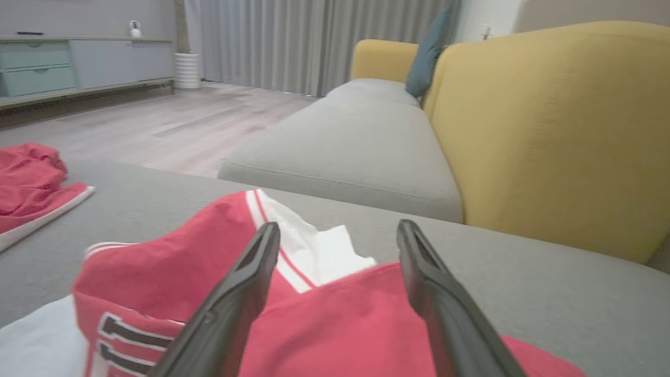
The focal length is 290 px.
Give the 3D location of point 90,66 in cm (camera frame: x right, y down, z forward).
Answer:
(-173.5, -86.7, 206.5)

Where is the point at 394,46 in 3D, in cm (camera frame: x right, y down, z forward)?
(51.5, -122.6, 260.1)

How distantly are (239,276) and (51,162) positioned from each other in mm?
497

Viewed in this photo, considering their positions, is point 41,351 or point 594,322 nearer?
point 41,351

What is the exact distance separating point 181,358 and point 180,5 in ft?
12.646

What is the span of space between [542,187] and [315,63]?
3487 mm

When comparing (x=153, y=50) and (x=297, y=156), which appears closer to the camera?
(x=297, y=156)

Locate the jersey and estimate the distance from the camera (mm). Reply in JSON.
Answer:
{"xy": [191, 277], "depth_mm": 216}

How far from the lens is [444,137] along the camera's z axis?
41.78 inches

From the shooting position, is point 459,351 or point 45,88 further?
point 45,88

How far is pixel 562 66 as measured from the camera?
44.6 cm

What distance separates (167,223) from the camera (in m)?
0.336

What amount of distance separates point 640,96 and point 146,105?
289.5 cm

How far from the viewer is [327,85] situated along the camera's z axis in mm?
3691

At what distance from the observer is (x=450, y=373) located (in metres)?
0.060

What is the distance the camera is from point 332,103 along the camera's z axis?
125.7 centimetres

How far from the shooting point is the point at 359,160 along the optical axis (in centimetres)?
67.2

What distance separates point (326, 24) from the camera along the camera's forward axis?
11.318 feet
